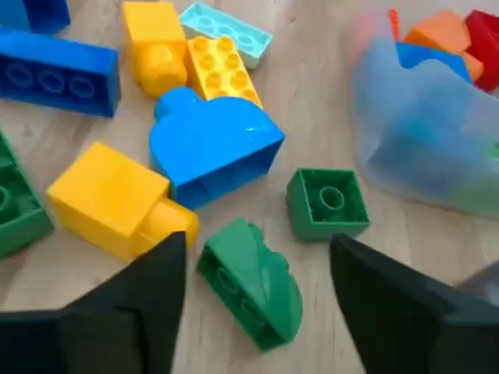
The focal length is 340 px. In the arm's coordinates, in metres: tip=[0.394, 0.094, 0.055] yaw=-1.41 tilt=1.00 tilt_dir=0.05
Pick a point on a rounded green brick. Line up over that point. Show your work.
Rounded green brick: at (253, 281)
Spot straight below the gripper: (248, 271)
Offset right in the picture ≈ 0.001 m
Offset up in the picture ≈ -0.003 m
Picture right, in the arm's axes = (cos(yaw), sin(yaw)) = (cos(-1.41), sin(-1.41)) = (0.160, -0.987)
Picture up, in the arm's axes = (-sin(yaw), cos(yaw)) = (0.987, 0.160)
Move = offset right · picture right + offset up · picture up = 0.001 · (0.160, -0.987) + (-0.003) · (0.987, 0.160) = (-0.003, -0.001) m
New position = tip + move = (0.394, 0.094) + (-0.003, -0.001) = (0.391, 0.093) m
Distance to move = √((-0.003)² + (-0.001)²) = 0.003 m
Lined up before moving (within 0.02 m)? 0.003 < 0.02, so yes
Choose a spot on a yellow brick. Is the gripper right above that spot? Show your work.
Yellow brick: at (112, 203)
Spot straight below the gripper: (248, 271)
Offset right in the picture ≈ -0.054 m
Offset up in the picture ≈ 0.024 m
Picture right, in the arm's axes = (cos(yaw), sin(yaw)) = (cos(-1.41), sin(-1.41)) = (0.160, -0.987)
Picture up, in the arm's axes = (-sin(yaw), cos(yaw)) = (0.987, 0.160)
Move = offset right · picture right + offset up · picture up = -0.054 · (0.160, -0.987) + 0.024 · (0.987, 0.160) = (0.015, 0.057) m
New position = tip + move = (0.394, 0.094) + (0.015, 0.057) = (0.409, 0.151) m
Distance to move = √(0.015² + 0.057²) = 0.059 m
Lined up (within 0.02 m)? 0.059 ≥ 0.02, so no
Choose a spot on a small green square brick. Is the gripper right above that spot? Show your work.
Small green square brick: at (329, 199)
Spot straight below the gripper: (248, 271)
Offset right in the picture ≈ 0.045 m
Offset up in the picture ≈ 0.045 m
Picture right, in the arm's axes = (cos(yaw), sin(yaw)) = (cos(-1.41), sin(-1.41)) = (0.160, -0.987)
Picture up, in the arm's axes = (-sin(yaw), cos(yaw)) = (0.987, 0.160)
Move = offset right · picture right + offset up · picture up = 0.045 · (0.160, -0.987) + 0.045 · (0.987, 0.160) = (0.052, -0.037) m
New position = tip + move = (0.394, 0.094) + (0.052, -0.037) = (0.446, 0.057) m
Distance to move = √(0.052² + (-0.037)²) = 0.064 m
Lined up (within 0.02 m)? 0.064 ≥ 0.02, so no
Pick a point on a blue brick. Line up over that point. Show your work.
Blue brick: at (211, 140)
Spot straight below the gripper: (248, 271)
Offset right in the picture ≈ -0.017 m
Offset up in the picture ≈ 0.059 m
Picture right, in the arm's axes = (cos(yaw), sin(yaw)) = (cos(-1.41), sin(-1.41)) = (0.160, -0.987)
Picture up, in the arm's axes = (-sin(yaw), cos(yaw)) = (0.987, 0.160)
Move = offset right · picture right + offset up · picture up = -0.017 · (0.160, -0.987) + 0.059 · (0.987, 0.160) = (0.056, 0.026) m
New position = tip + move = (0.394, 0.094) + (0.056, 0.026) = (0.450, 0.120) m
Distance to move = √(0.056² + 0.026²) = 0.062 m
Lined up before moving (within 0.02 m)? 0.062 ≥ 0.02, so no
